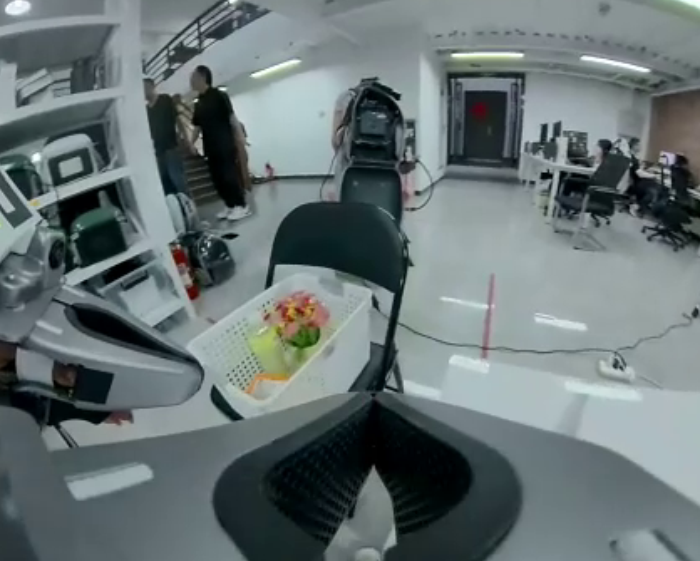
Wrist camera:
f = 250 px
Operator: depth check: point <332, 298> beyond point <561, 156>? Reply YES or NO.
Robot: NO
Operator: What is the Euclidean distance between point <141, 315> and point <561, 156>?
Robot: about 13.4 feet
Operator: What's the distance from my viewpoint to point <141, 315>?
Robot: about 4.1 feet
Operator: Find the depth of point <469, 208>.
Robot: about 10.6 feet
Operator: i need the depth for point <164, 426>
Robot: about 3.0 feet
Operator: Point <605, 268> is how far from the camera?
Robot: about 5.1 feet
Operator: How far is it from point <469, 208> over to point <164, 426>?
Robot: about 12.4 feet
